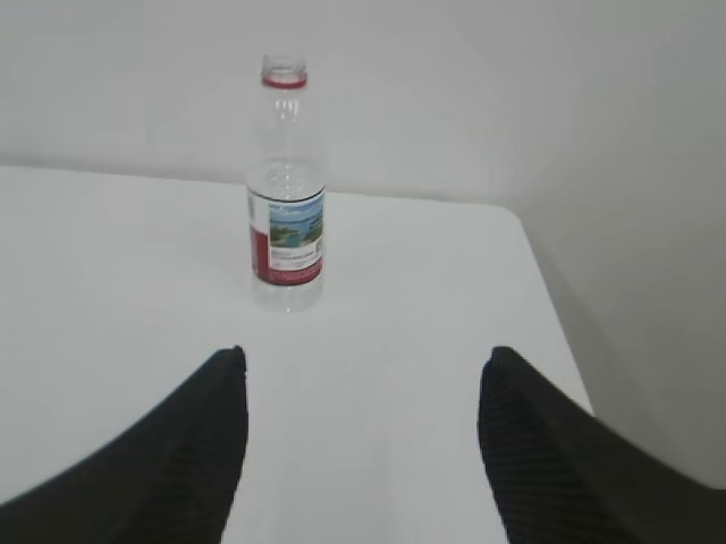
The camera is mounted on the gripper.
The bottle located at column 285, row 192 appears at a camera distance of 0.417 m.
Looking through the camera, pixel column 355, row 512 is about 0.364 m away.
Measured from the camera, the closer of pixel column 89, row 521 and pixel column 490, row 415 is pixel column 89, row 521.
The distance separating the bottle located at column 285, row 192 and pixel column 355, row 512 is roughly 0.227 m.
